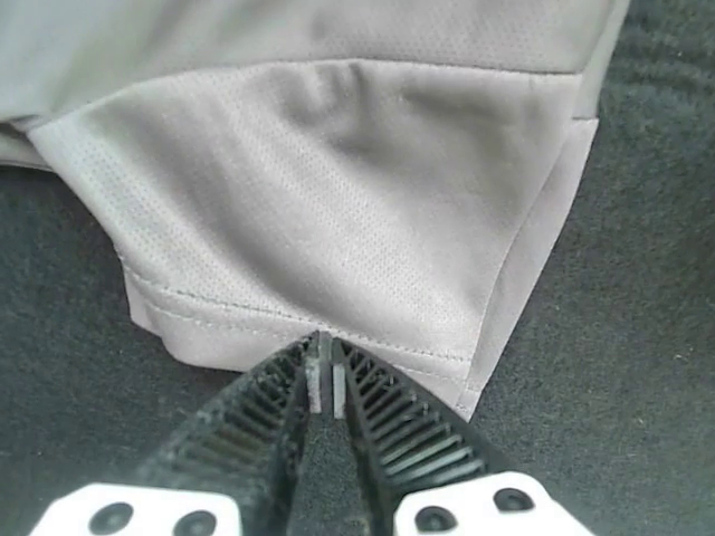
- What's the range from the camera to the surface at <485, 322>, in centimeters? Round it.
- 15 cm
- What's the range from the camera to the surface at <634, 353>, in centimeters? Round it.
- 16 cm
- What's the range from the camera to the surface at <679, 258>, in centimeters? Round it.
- 15 cm
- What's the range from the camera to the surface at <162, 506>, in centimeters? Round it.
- 7 cm
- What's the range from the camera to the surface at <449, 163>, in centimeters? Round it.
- 13 cm
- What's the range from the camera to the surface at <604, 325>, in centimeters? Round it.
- 16 cm
